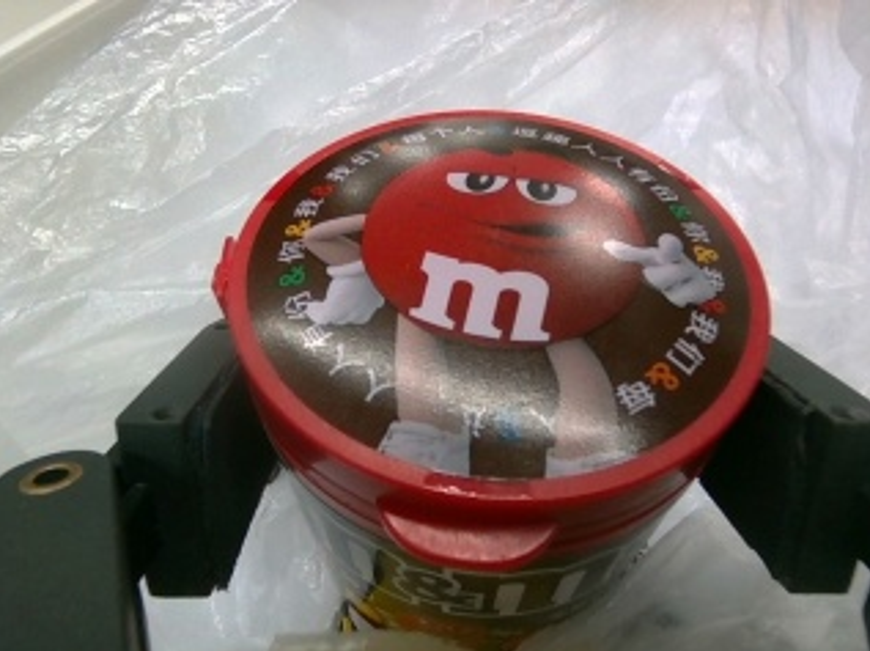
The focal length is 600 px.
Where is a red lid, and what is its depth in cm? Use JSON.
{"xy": [489, 292], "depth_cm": 7.0}
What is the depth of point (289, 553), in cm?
13.1
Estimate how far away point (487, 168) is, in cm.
8.3
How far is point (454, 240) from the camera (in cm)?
7.5
